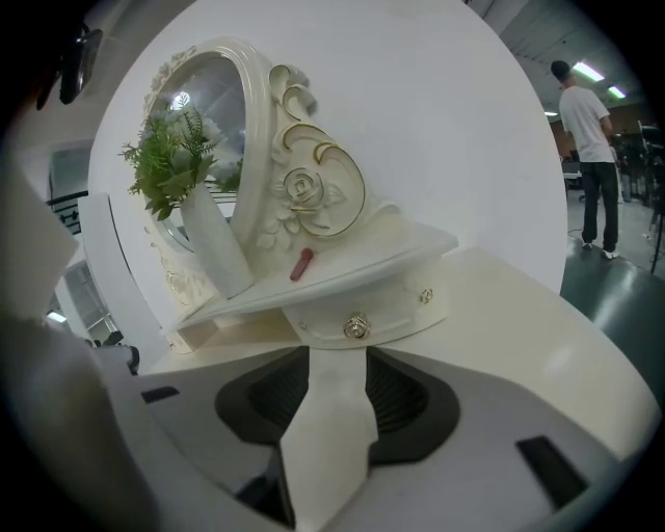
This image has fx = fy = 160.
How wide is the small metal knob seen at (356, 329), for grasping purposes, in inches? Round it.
Around 1 in.
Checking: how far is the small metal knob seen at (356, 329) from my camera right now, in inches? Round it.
Around 6 in.
